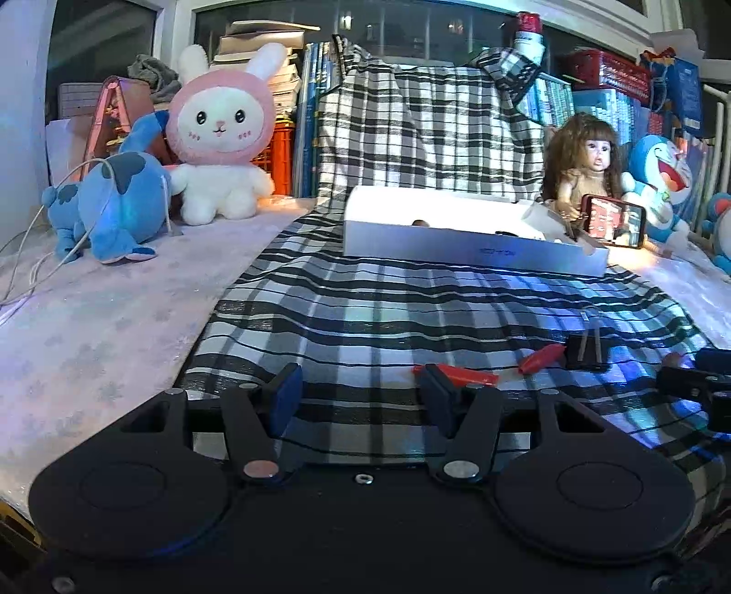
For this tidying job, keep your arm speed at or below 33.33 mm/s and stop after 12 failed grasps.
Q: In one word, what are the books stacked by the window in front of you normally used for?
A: Reading
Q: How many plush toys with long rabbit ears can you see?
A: Just one
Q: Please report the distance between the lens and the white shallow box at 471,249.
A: around 31.6 cm
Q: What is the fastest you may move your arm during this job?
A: I may move my arm at up to 33.33 mm/s.
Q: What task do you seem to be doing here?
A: I seem to be picking up small items from the checked cloth and putting them in the white box.
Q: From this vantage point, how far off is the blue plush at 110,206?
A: around 30.4 cm
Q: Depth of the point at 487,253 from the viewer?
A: around 31.6 cm
